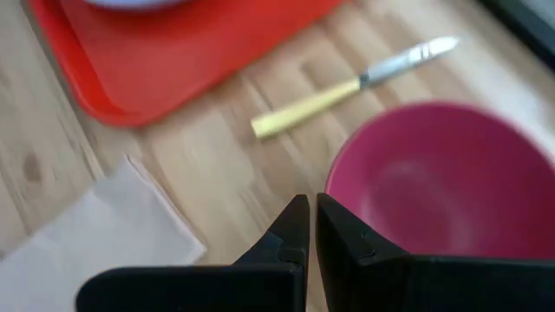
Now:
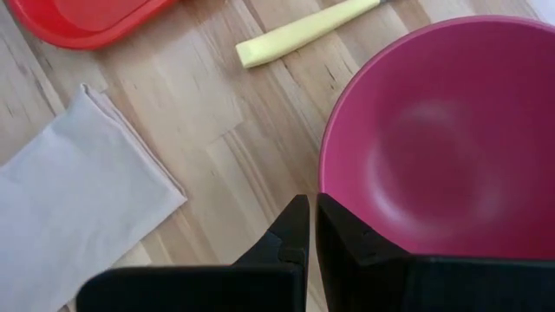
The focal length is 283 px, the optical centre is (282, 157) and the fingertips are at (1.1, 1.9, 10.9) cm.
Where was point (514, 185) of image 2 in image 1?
[484, 227]
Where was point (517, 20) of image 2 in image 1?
[462, 106]
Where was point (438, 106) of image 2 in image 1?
[415, 166]
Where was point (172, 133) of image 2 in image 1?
[195, 192]
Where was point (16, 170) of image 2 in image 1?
[57, 228]
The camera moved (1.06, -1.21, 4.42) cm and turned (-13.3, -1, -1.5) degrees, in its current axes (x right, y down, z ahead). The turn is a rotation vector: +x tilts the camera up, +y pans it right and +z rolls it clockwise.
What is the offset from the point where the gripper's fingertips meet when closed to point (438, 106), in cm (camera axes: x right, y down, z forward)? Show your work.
In image 1: (415, 166)
Lens distortion: small, but the point shifts too little to triangulate reliably
Estimated depth ≈ 18.2 cm
Right of the camera = (x - centre x) × depth / focal length = (438 - 282) × 18.2 / 283 = 10.0 cm
Down from the camera = (y - centre y) × depth / focal length = (106 - 157) × 18.2 / 283 = -3.3 cm
From the fingertips = (right, down, depth) - fingertips = (10.0, -3.3, 18.2) - (1.1, 1.9, 10.9) = (8.9, -5.2, 7.3) cm
Would the fingertips close on that exact spot? no
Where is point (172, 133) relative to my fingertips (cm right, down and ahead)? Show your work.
In image 1: (195, 192)
Lens distortion: small
Without the rotation = (195, 192) rotated by (13.3, 1, 1.5) degrees = (200, 124)
Shift in x = 200 - 172 = 28 px
Pixels from centre = 200 - 282 = -82 px
Depth = (focal length × move right - pixels from centre × move ahead) / shift = (283 × 1.06 - (-82) × 4.42) / 28 = (299.98 - (-362.44)) / 28 = 662.42 / 28 = 23.7 cm
Right of the camera = (x - centre x) × depth / focal length = (172 - 282) × 23.7 / 283 = -9.2 cm
Down from the camera = (y - centre y) × depth / focal length = (133 - 157) × 23.7 / 283 = -2.0 cm
From the fingertips = (right, down, depth) - fingertips = (-9.2, -2.0, 23.7) - (1.1, 1.9, 10.9) = (-10.3, -3.9, 12.8) cm
Would the fingertips close on that exact spot? no
